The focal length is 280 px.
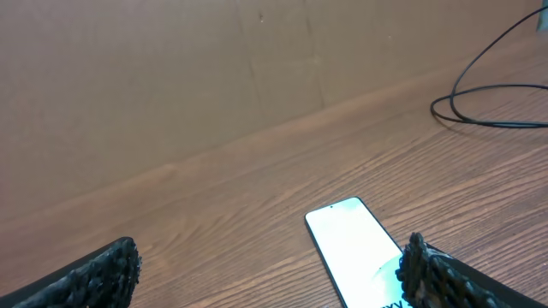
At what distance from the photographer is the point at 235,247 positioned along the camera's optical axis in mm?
343

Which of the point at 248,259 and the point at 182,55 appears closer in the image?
the point at 248,259

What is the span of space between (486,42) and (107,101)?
941 mm

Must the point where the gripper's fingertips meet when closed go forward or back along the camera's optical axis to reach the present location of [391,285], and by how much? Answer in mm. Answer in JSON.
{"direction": "forward", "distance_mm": 149}

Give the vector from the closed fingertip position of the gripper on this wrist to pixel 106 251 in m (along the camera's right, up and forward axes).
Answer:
(-0.048, 0.006, -0.015)

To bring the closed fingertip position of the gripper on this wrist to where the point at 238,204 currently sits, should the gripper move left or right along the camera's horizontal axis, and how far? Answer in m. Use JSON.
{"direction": "left", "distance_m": 0.054}

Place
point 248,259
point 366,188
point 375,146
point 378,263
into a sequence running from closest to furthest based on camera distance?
point 378,263 < point 248,259 < point 366,188 < point 375,146

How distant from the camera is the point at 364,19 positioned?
0.622 m

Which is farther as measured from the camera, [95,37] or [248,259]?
[95,37]

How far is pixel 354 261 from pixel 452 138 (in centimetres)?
28.3

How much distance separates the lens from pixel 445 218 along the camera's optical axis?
0.302 metres

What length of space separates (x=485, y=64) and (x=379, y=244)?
2.043ft

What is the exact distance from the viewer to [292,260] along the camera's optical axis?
1.003 feet

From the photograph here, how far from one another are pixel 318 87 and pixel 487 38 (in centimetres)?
50.2

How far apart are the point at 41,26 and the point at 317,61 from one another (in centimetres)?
51.4

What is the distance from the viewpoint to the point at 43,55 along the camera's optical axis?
47.8 cm

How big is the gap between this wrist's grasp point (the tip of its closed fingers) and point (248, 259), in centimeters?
24.4

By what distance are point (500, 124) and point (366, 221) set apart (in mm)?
295

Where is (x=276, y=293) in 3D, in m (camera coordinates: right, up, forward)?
(0.001, -0.138, 0.275)

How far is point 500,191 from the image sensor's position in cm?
31.7

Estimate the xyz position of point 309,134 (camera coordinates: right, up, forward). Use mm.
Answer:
(70, 40, 563)

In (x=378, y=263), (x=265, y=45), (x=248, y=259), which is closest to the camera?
(x=378, y=263)

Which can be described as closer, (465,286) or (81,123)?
(465,286)

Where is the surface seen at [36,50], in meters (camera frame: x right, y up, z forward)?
(-0.409, 0.180, 0.473)

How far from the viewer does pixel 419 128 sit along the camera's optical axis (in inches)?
18.91

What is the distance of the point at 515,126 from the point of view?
0.415m

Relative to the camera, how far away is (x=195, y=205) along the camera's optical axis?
44.3cm
